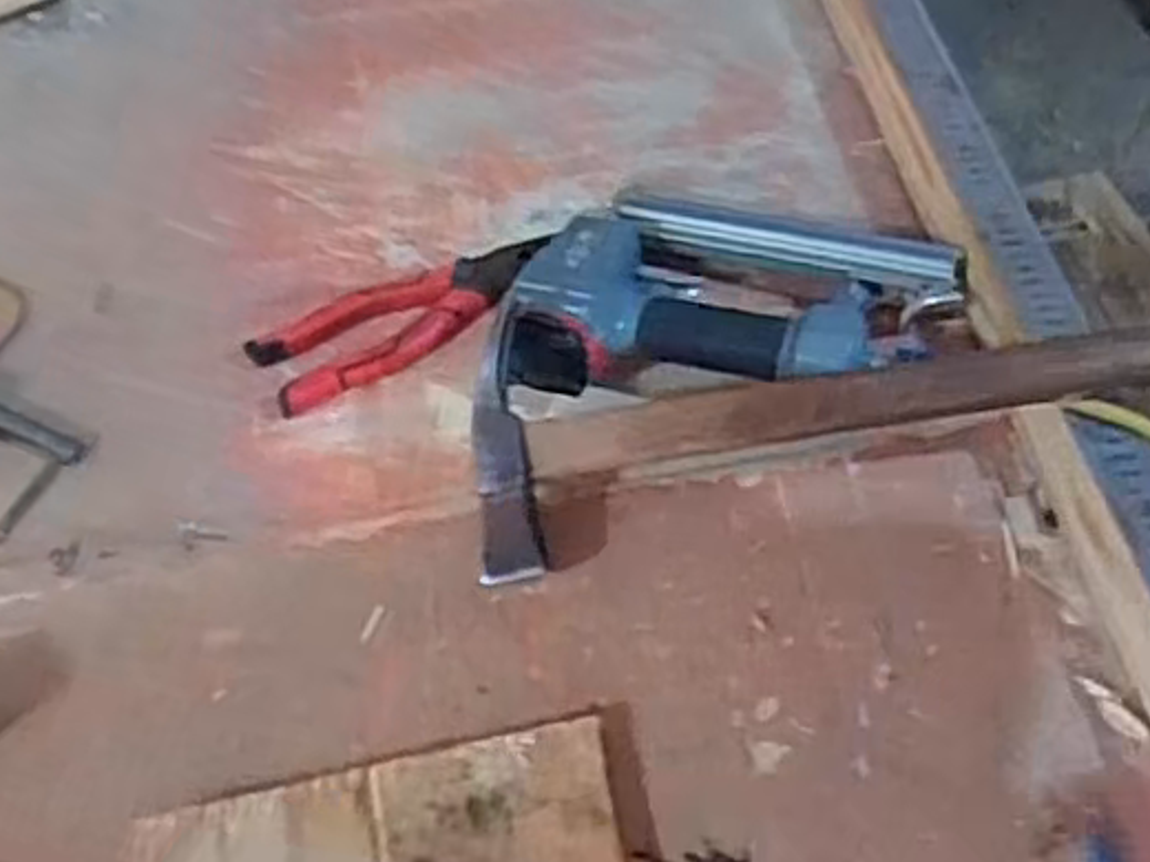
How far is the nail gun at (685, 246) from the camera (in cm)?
74.7
